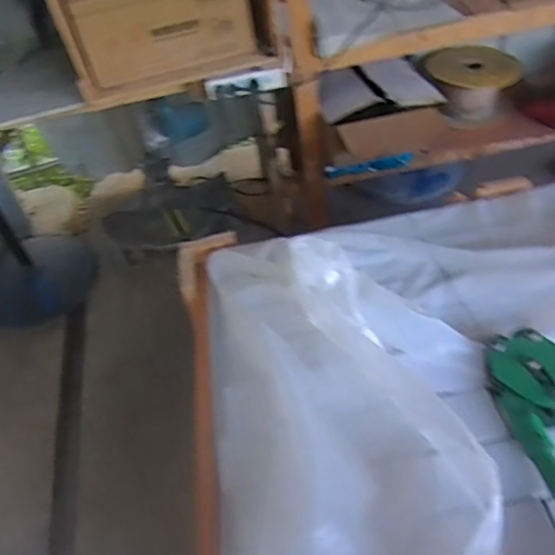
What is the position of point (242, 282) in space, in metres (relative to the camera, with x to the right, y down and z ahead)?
(-0.051, 0.007, 0.820)

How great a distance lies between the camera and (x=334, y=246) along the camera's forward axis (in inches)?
29.31

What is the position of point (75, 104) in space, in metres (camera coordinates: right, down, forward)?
(-0.584, -0.502, 1.635)

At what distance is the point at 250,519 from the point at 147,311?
1240mm

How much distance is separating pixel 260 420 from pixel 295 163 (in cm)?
169.0

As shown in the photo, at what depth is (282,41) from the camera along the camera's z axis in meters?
1.493

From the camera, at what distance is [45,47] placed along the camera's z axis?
62.48 inches

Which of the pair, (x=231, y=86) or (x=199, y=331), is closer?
(x=199, y=331)

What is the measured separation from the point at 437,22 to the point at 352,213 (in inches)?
31.24

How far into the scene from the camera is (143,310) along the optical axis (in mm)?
1742

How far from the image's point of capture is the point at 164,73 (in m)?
1.510

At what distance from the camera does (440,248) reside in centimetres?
83.5

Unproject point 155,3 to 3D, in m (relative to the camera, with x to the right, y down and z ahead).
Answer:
(-0.305, -0.683, 1.409)

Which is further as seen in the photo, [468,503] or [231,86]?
[231,86]

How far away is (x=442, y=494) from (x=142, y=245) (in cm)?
153.7

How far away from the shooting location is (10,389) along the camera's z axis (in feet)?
5.904

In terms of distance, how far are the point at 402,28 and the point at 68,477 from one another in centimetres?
149.3

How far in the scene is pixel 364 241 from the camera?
854 millimetres

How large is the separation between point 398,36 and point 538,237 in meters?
0.922

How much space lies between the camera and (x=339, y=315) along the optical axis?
65.6 centimetres

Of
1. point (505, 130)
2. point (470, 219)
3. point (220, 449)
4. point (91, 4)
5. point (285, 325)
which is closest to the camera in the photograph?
point (220, 449)

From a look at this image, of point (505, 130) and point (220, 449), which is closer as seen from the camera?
point (220, 449)

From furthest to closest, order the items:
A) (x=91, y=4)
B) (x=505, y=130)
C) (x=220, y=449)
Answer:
(x=505, y=130) > (x=91, y=4) > (x=220, y=449)
